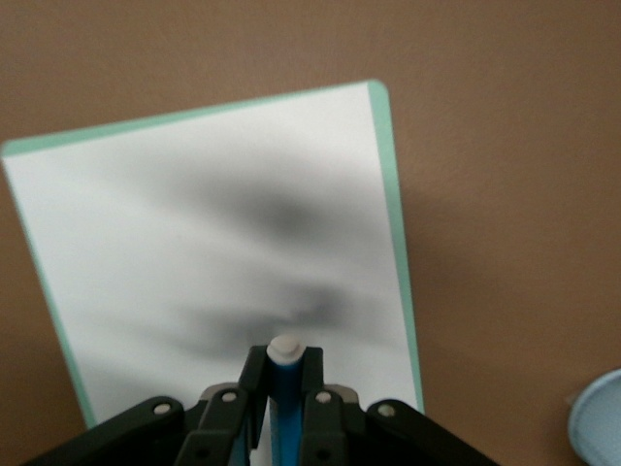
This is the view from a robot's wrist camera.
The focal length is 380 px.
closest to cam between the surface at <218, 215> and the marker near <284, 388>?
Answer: marker near <284, 388>
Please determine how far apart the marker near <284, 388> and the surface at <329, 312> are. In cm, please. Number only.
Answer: 9
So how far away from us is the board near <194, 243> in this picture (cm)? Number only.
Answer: 22
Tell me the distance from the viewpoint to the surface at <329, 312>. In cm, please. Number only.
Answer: 23
